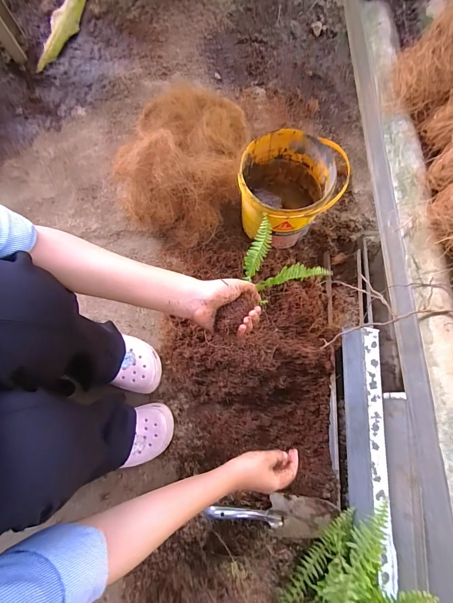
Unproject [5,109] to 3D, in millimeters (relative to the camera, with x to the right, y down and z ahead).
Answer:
(-625, -546, 924)

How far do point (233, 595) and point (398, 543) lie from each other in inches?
12.06

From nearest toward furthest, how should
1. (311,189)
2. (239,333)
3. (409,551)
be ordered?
(239,333), (409,551), (311,189)

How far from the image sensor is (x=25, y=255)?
0.347m

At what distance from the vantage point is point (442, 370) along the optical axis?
1.015ft

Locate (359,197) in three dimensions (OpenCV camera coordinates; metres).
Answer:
(0.334, -0.262, 0.819)

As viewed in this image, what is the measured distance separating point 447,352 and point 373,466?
0.370 meters

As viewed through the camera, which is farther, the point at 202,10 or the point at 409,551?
the point at 202,10

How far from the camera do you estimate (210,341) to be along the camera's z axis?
0.683 meters

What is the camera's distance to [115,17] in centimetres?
97.2

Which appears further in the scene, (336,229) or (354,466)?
(336,229)

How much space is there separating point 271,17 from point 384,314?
0.933 metres

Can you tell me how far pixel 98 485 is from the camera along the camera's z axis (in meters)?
0.682

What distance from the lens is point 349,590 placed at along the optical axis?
46.7cm

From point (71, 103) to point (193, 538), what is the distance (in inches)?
43.49

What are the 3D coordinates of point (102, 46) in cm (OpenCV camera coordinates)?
(-36.3, -75.0, 95.9)

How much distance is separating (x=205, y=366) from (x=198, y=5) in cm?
106.2

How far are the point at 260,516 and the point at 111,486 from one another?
314 mm

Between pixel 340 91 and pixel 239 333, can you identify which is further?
pixel 340 91

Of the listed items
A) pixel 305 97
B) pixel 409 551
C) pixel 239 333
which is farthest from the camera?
pixel 305 97

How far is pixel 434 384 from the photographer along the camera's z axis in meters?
0.312

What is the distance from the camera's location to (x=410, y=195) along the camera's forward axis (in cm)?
35.5

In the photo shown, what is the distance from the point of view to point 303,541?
0.600 m
